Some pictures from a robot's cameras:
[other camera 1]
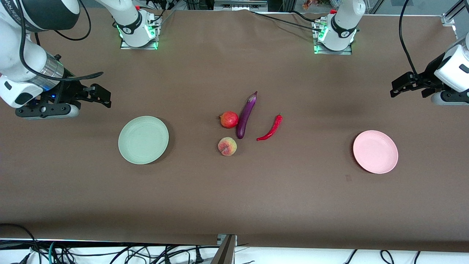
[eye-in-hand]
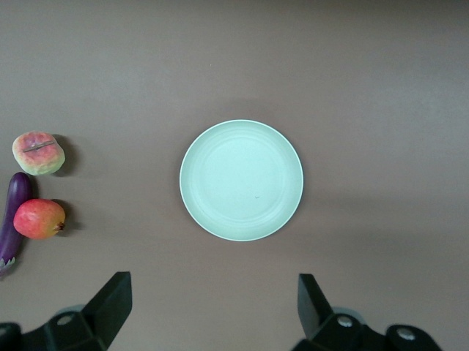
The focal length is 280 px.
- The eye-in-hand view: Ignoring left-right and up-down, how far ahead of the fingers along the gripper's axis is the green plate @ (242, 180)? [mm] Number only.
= 382
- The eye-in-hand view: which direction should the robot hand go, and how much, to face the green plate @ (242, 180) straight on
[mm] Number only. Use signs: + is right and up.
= (26, 9)
